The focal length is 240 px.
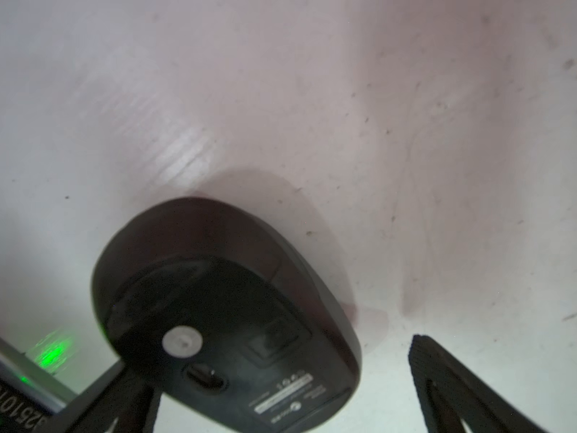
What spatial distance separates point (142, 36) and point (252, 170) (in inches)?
1.87

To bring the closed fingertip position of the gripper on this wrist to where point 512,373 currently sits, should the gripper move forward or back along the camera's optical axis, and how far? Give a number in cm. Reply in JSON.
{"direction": "forward", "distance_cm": 2.2}

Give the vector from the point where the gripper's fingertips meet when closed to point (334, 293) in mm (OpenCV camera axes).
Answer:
(16, -19, 5)

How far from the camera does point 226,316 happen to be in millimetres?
66

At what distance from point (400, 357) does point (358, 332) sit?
0.025m

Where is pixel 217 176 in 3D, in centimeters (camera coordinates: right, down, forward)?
(-2.5, -1.3, 8.5)

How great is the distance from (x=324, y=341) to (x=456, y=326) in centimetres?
7.5

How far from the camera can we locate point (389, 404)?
0.123m

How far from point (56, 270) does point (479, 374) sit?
192 millimetres

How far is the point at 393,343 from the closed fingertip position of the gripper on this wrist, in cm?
4.8

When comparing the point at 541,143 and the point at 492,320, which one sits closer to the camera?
the point at 541,143

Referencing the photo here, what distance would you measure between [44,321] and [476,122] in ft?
0.593

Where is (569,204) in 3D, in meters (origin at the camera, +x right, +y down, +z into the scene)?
(0.107, -0.004, 0.089)

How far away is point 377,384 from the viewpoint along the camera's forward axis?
119 millimetres

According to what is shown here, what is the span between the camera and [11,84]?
7.5 cm

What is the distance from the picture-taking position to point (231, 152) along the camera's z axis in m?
0.082

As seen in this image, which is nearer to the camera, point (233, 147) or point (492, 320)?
point (233, 147)

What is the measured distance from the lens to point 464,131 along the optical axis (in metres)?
0.080

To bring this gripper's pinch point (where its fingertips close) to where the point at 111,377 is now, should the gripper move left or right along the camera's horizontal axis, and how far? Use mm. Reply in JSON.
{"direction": "left", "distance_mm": 52}

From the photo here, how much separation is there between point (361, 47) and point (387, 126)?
24 millimetres

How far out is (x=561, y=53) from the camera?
0.073m

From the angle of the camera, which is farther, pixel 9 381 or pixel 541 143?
pixel 9 381

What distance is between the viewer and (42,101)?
0.077 metres

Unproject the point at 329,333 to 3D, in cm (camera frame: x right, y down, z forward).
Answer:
(1.3, 3.3, 7.3)

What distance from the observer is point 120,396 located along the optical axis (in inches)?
2.72
